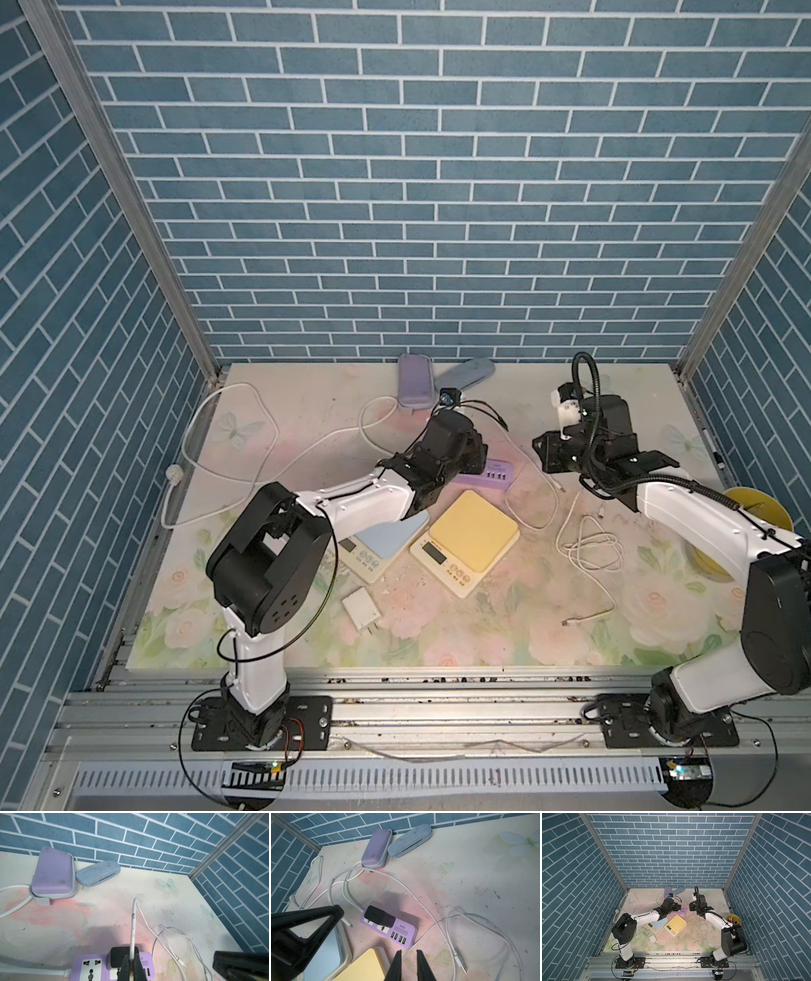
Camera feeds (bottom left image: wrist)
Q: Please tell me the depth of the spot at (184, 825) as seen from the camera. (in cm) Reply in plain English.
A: Depth: 34.7 cm.
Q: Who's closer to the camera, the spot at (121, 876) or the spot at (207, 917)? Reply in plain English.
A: The spot at (121, 876) is closer to the camera.
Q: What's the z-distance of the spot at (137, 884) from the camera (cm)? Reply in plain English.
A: That's 36.8 cm.
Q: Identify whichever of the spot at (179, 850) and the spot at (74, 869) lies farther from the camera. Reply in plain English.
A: That's the spot at (179, 850).
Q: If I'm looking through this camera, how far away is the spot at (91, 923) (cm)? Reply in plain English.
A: Somewhere near 23.3 cm.
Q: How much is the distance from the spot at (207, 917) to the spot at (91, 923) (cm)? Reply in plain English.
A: approx 47.8 cm
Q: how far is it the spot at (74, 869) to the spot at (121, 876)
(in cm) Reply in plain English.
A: About 15.4 cm.
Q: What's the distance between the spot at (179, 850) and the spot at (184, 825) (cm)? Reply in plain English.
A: Roughly 9.7 cm.
